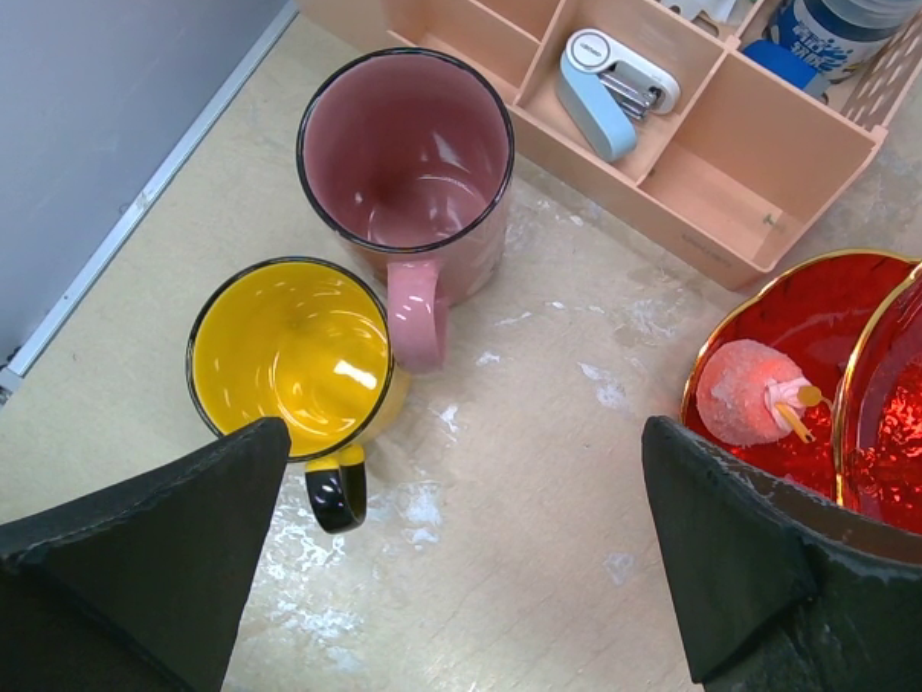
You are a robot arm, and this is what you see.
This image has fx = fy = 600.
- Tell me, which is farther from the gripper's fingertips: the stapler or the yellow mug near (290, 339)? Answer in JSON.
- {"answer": "stapler"}
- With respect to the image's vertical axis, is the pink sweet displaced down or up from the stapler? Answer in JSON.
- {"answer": "down"}
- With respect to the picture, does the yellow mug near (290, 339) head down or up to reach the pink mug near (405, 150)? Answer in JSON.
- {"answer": "up"}
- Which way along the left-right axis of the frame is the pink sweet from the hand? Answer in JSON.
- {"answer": "right"}
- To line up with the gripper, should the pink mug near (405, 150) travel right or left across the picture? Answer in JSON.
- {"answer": "right"}
